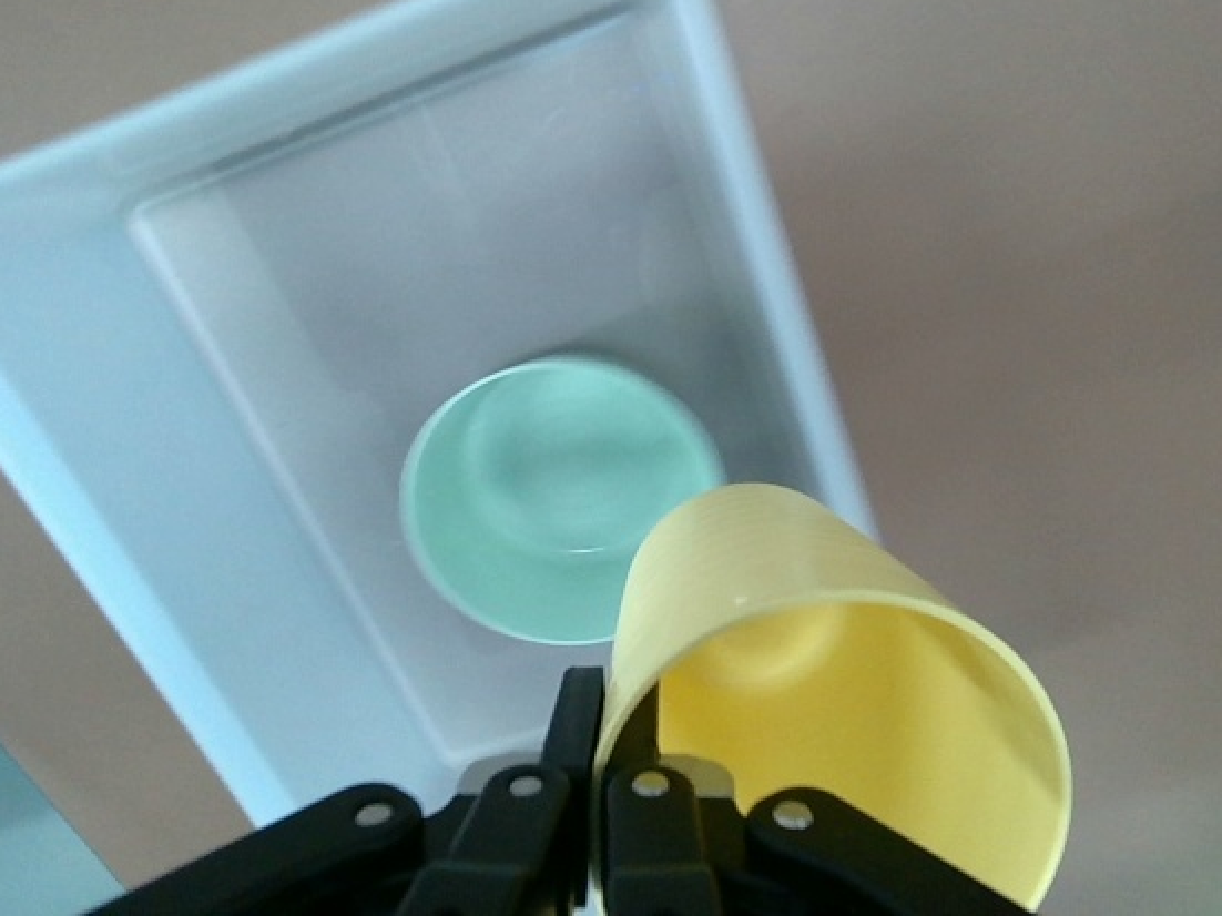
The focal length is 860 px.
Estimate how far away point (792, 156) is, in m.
0.33
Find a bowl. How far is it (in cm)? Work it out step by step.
Position in the image: (544, 486)
Edge pixels: (460, 611), (631, 374)
Size in pixels = √((631 − 460)² + (611 − 374)²) = 292 px
True size ≈ 12.1 cm
Distance = focal length × true size / size in pixels = 860 × 12.1 / 292 = 35.6 cm
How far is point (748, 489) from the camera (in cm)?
20.5
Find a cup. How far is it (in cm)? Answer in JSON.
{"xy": [857, 704], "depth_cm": 20.5}
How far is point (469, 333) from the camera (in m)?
0.35
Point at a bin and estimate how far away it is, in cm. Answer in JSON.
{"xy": [78, 342], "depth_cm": 30.2}
